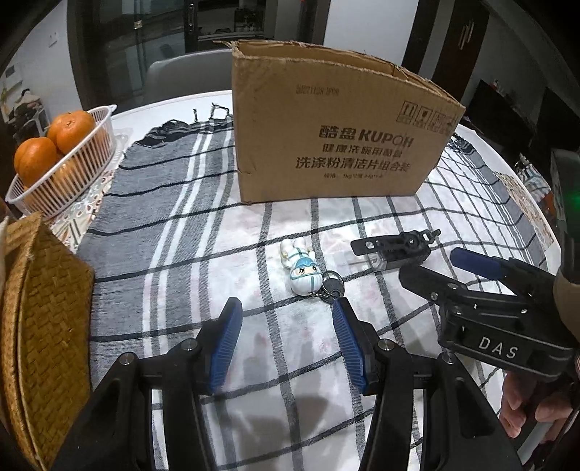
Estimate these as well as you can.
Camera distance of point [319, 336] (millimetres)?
The camera is 164 millimetres from point [319, 336].
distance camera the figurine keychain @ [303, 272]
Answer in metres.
The camera is 0.167 metres from the figurine keychain @ [303, 272].
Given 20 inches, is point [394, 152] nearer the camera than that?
yes
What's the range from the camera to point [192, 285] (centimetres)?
It's about 17.6 centimetres away.
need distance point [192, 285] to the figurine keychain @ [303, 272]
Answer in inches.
About 3.7 inches, straight-line.
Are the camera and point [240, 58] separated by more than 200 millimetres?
no
